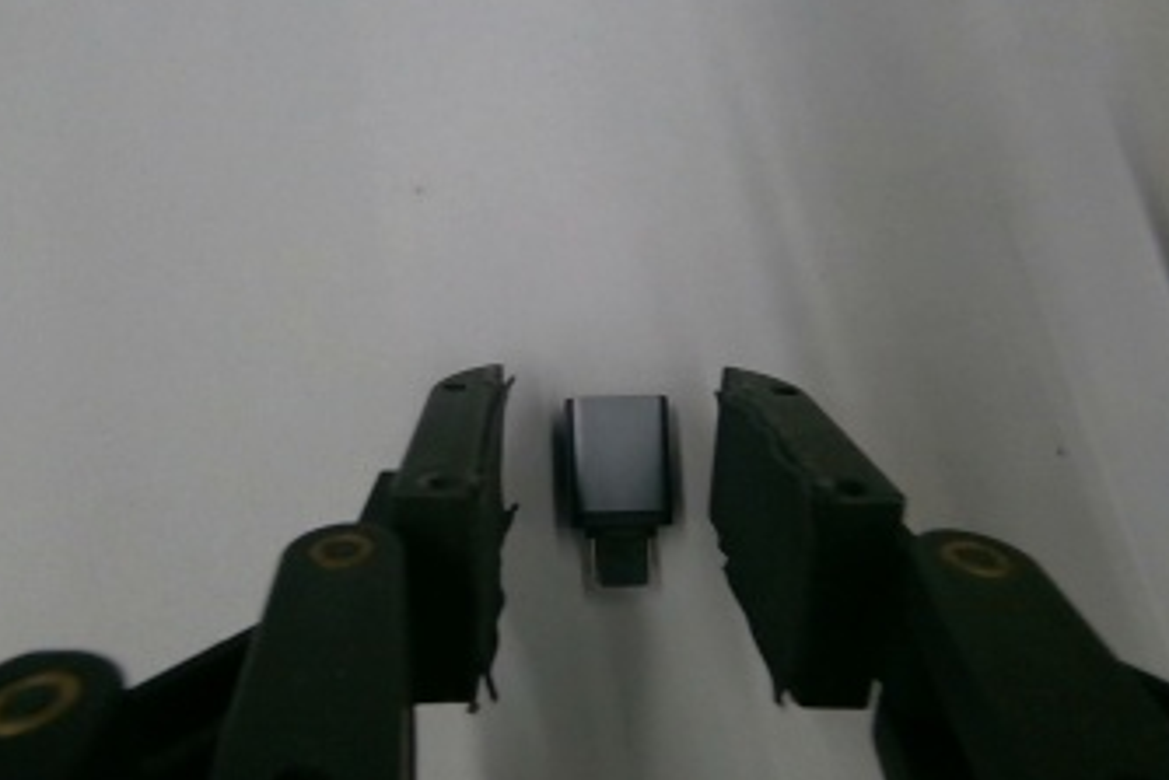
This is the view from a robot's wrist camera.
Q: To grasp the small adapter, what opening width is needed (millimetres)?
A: 16 mm
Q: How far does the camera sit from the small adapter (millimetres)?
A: 111 mm
